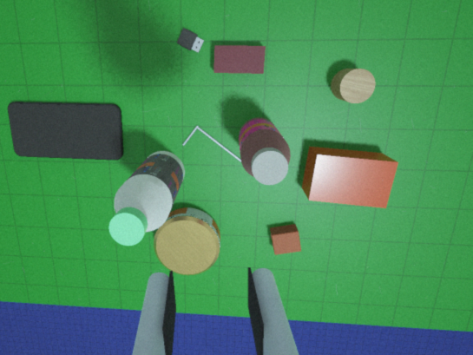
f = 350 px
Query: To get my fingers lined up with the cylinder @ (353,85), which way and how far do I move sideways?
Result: Right by 0.155 m.
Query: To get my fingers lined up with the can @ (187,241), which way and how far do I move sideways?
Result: Left by 0.019 m.
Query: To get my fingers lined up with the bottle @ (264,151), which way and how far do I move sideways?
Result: Right by 0.049 m.
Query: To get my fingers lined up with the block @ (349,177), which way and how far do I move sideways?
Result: Right by 0.161 m.
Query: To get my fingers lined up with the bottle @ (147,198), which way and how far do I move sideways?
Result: Left by 0.052 m.
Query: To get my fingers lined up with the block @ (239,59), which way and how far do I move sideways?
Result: Right by 0.038 m.
